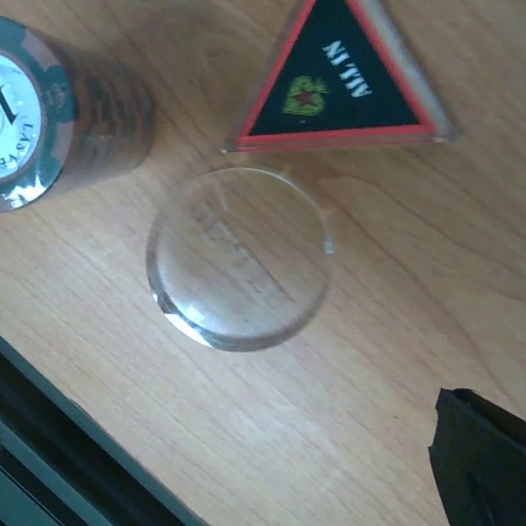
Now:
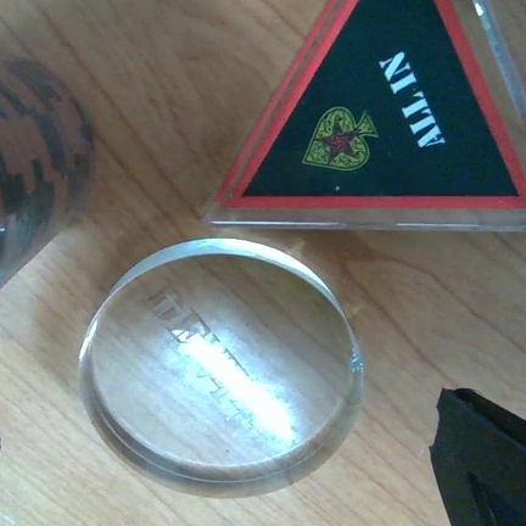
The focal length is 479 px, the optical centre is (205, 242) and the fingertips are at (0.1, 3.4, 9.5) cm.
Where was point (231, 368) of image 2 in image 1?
[247, 257]
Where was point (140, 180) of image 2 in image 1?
[184, 133]
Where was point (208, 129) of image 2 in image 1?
[225, 97]
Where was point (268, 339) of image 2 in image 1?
[270, 234]
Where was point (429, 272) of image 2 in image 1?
[374, 183]
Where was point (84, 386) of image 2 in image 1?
[150, 272]
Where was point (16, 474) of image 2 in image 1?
[99, 353]
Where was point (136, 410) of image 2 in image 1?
[184, 292]
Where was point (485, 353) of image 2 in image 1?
[420, 241]
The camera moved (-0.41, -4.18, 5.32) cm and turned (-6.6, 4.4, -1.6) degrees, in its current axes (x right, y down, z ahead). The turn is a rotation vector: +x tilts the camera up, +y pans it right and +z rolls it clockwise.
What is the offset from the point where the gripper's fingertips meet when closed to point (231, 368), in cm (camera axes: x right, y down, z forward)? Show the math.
Same point in image 1: (247, 257)
Lens distortion: small
Without the rotation = (247, 257) rotated by (6.6, -4.4, 1.6) degrees = (210, 202)
Parallax in y = 202 - 368 = -166 px
Pixels from centre = 202 - 242 = -40 px
Depth = (focal length * move down - pixels from centre * move ahead) / parallax = (479 * (-4.18) - (-40) * 5.32) / (-166) = (-2002.22 - (-212.8)) / (-166) = -1789.42 / (-166) = 10.8 cm
Right of the camera = (x - centre x) * depth / focal length = (231 - 205) * 10.8 / 479 = 0.6 cm
Down from the camera = (y - centre y) * depth / focal length = (368 - 242) * 10.8 / 479 = 2.8 cm
Offset = (right, down, depth) - fingertips = (0.6, 2.8, 10.8) - (0.1, 3.4, 9.5) = (0.5, -0.6, 1.3) cm
Is that point where the fingertips would close? maybe
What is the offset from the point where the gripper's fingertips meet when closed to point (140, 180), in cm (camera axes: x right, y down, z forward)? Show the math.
Same point in image 1: (184, 133)
Lens distortion: small
Without the rotation = (184, 133) rotated by (6.6, -4.4, 1.6) degrees = (150, 71)
Parallax in y = 71 - 180 = -109 px
Pixels from centre = 71 - 242 = -171 px
Depth = (focal length * move down - pixels from centre * move ahead) / parallax = (479 * (-4.18) - (-171) * 5.32) / (-109) = (-2002.22 - (-909.72)) / (-109) = -1092.5 / (-109) = 10.0 cm
Right of the camera = (x - centre x) * depth / focal length = (140 - 205) * 10.0 / 479 = -1.4 cm
Down from the camera = (y - centre y) * depth / focal length = (180 - 242) * 10.0 / 479 = -1.3 cm
Offset = (right, down, depth) - fingertips = (-1.4, -1.3, 10.0) - (0.1, 3.4, 9.5) = (-1.5, -4.7, 0.5) cm
Is that point where the fingertips would close? no
